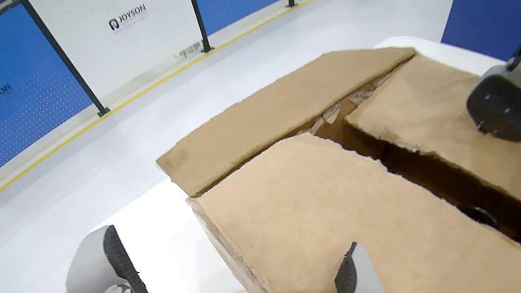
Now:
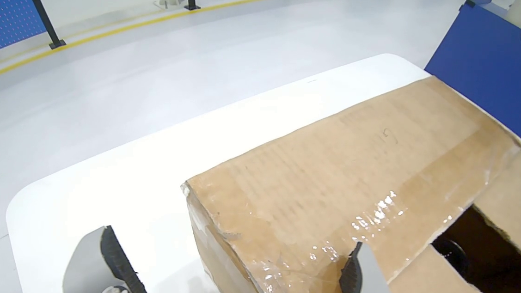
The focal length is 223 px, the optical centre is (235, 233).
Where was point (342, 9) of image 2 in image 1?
[349, 5]
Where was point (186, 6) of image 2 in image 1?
[202, 50]
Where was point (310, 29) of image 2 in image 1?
[321, 34]
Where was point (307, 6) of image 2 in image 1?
[313, 14]
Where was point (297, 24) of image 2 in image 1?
[307, 34]
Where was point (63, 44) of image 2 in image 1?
[108, 110]
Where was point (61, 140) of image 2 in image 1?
[118, 190]
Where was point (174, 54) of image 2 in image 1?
[199, 96]
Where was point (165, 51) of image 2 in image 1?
[190, 95]
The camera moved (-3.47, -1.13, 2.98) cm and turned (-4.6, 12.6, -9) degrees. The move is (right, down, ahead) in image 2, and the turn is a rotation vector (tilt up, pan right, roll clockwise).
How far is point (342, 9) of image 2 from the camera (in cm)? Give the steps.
Match in image 1: (349, 5)
Lens distortion: too large to triangulate
Depth by eye: about 253.7 cm
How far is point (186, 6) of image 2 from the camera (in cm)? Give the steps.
Match in image 1: (202, 50)
Lens distortion: too large to triangulate
Depth by eye: about 225.5 cm
